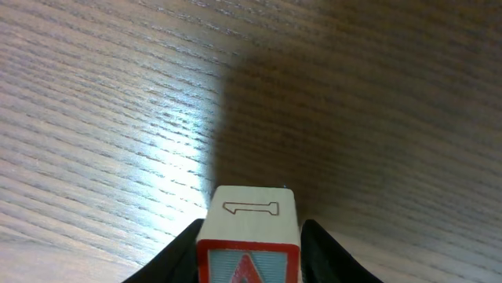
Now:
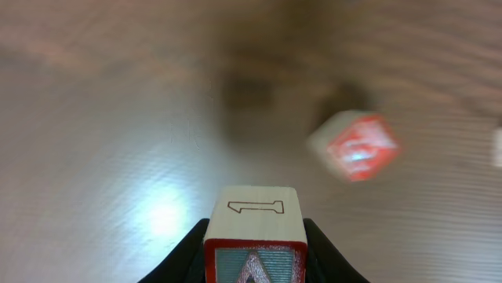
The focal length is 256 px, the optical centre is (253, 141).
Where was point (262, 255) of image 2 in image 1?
moved
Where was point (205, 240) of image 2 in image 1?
on the gripper
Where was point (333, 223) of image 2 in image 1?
out of view
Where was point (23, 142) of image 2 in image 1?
out of view
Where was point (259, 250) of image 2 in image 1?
moved
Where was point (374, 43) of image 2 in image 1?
out of view
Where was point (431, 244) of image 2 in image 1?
out of view
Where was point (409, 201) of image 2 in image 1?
out of view
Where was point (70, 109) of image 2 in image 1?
out of view
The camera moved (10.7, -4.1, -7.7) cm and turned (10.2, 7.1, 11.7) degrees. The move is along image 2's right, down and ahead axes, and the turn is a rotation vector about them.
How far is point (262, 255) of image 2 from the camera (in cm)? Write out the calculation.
Match in image 1: it moved, so can't triangulate
Estimated depth ≈ 7.2 cm
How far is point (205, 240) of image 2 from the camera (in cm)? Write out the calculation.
Match in image 1: it moves with the camera, so can't triangulate
Estimated depth ≈ 7.2 cm
